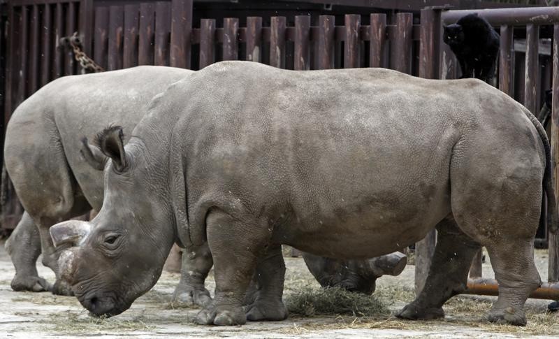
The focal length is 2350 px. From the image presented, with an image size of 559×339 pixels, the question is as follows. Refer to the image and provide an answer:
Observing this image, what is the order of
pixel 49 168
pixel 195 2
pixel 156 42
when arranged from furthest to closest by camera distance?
1. pixel 195 2
2. pixel 156 42
3. pixel 49 168

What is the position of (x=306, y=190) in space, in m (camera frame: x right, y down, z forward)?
(0.16, 0.13, 14.34)

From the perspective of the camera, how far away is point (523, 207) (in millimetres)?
14172

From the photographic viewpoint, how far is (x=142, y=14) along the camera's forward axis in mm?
22484

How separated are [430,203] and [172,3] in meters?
8.04

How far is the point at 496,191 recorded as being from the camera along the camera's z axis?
14055mm

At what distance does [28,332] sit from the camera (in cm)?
1323

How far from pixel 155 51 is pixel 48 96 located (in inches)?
142

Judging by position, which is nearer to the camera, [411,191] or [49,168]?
[411,191]

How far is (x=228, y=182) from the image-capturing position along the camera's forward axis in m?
14.2

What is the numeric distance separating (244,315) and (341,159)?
114 centimetres

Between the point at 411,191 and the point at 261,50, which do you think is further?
the point at 261,50

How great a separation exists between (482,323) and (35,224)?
5.24 metres

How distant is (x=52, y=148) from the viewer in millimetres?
18297

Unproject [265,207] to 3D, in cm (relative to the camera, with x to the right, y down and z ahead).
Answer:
(-8, 23, 1425)

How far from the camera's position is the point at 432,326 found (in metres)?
14.4

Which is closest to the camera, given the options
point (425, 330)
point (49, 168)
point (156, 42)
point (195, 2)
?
point (425, 330)

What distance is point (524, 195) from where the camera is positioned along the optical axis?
14.1 m

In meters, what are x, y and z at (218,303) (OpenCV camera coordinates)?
(-0.37, 0.81, 14.25)

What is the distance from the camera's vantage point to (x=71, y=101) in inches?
717

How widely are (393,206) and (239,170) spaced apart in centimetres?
96

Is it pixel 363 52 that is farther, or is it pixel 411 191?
pixel 363 52

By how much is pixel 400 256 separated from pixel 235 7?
465 inches
